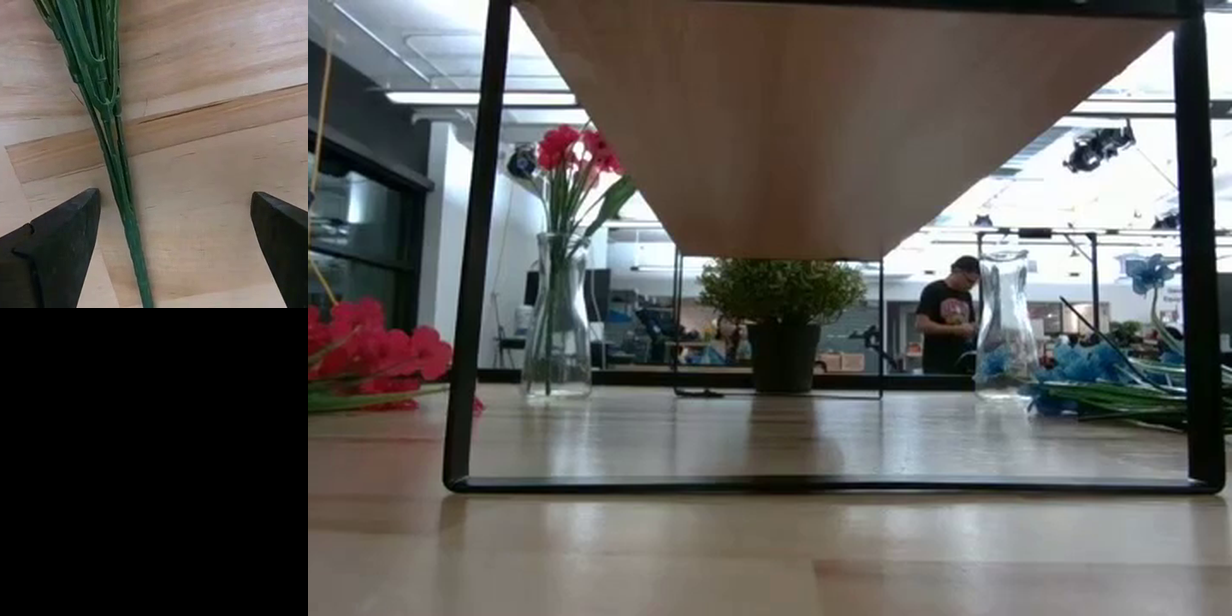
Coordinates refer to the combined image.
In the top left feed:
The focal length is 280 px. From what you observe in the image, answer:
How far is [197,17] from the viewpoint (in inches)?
3.49

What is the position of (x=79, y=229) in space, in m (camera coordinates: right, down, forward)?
(-0.022, 0.023, 0.084)

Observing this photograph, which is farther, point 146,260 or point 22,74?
point 146,260

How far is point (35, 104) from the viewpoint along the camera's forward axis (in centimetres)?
9.9

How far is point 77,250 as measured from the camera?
8.3 centimetres

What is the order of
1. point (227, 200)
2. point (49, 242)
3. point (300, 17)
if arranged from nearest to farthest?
point (49, 242) < point (300, 17) < point (227, 200)

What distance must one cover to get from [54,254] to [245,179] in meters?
0.074

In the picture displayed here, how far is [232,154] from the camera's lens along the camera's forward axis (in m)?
0.105

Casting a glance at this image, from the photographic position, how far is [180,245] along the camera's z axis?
120mm

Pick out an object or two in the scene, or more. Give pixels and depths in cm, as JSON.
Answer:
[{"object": "thin green stem", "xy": [123, 180], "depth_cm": 10.6}]

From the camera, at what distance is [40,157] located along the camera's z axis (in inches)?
4.16

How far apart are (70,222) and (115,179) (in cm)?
3.1

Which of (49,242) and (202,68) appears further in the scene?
(202,68)

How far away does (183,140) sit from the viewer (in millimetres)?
103

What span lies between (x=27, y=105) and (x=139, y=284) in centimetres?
9.0

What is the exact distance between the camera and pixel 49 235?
67 mm

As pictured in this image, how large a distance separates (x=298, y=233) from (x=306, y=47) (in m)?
0.060

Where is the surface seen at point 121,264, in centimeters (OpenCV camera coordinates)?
(-1.5, 5.0, 12.4)
